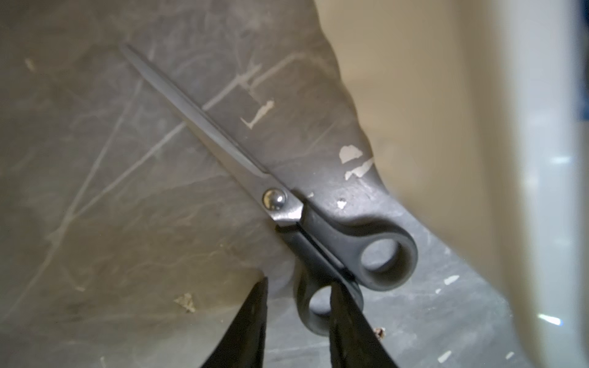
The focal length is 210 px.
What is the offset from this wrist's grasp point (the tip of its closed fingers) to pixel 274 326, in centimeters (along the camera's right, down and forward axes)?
(-1.0, 1.8, 0.6)

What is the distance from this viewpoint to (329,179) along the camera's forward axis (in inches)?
3.31

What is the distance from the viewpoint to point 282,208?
83 millimetres

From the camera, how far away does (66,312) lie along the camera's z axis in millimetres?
82

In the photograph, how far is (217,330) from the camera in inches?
3.80

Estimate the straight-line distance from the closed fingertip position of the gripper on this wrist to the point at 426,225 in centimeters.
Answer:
6.9

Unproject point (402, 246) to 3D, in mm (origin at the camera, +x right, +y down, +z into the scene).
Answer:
(51, 30, 98)

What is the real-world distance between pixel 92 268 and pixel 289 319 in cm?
8.5

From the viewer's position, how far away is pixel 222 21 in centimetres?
6.3

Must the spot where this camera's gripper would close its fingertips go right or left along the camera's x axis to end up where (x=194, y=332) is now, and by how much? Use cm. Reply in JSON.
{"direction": "left", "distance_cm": 4.7}

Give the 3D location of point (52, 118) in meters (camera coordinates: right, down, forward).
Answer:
(-0.075, -0.018, 0.064)

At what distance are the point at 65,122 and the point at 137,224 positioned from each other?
0.122 feet

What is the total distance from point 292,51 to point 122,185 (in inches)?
2.89

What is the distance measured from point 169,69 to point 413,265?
4.85 inches

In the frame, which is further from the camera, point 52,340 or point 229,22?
point 52,340

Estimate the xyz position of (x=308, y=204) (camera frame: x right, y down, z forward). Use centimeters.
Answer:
(0.5, 1.0, 8.3)

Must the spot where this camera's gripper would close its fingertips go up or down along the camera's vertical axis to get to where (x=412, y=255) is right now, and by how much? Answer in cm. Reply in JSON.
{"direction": "up", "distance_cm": 1.7}

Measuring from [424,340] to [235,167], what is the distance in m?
0.144

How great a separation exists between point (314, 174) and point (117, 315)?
9.9 cm

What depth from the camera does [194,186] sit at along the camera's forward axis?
0.250ft

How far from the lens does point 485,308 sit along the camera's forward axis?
0.123m

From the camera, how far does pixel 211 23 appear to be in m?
0.063

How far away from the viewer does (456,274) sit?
11.1 cm

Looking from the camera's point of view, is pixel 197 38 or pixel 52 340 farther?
pixel 52 340

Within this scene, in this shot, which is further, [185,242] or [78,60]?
[185,242]
